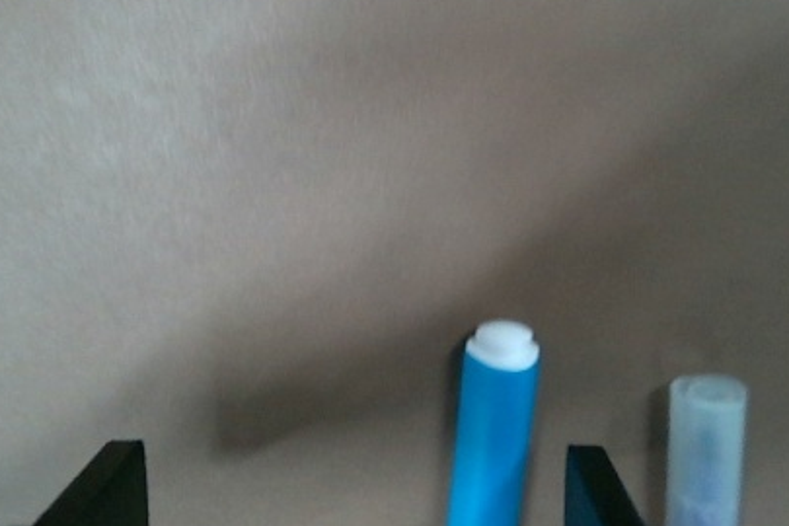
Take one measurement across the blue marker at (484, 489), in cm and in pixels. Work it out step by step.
Actual size ≈ 1.6 cm
Edge pixels: (450, 486), (522, 493)
Apparent size = √((522 - 450)² + (493 - 486)²) = 72 px
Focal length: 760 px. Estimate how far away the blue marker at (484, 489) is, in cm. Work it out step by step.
Depth = focal length · actual size / apparent size = 760 · 1.6 / 72 = 16.9 cm
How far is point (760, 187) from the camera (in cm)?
16.0
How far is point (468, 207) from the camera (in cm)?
16.2
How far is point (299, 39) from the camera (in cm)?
15.6
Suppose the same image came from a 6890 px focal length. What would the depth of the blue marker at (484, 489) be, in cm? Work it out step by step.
Depth = focal length · actual size / apparent size = 6890 · 1.6 / 72 = 153.1 cm
